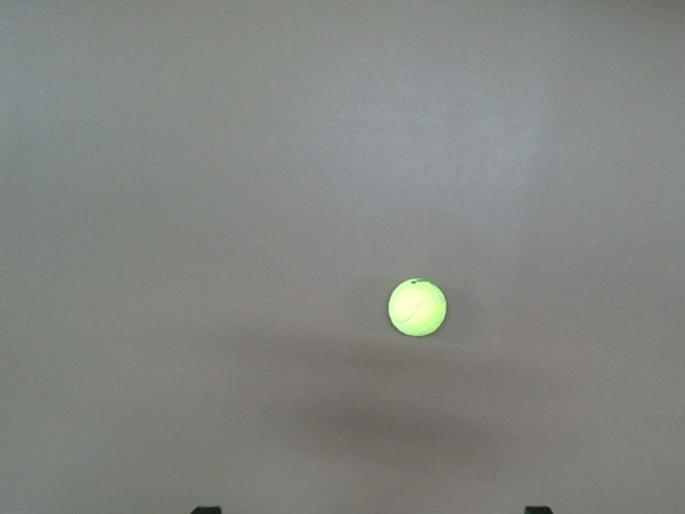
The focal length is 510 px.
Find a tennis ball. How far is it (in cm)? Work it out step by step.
Pixel: (416, 307)
Edge pixels: (387, 307), (447, 307)
Apparent size = 447 - 387 = 60 px
Physical size: about 6.8 cm
Depth = focal length * physical size / apparent size = 510 * 6.8 / 60 = 57.8 cm
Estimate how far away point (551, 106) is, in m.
0.569
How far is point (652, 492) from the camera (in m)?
0.652
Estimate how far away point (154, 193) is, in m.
0.600
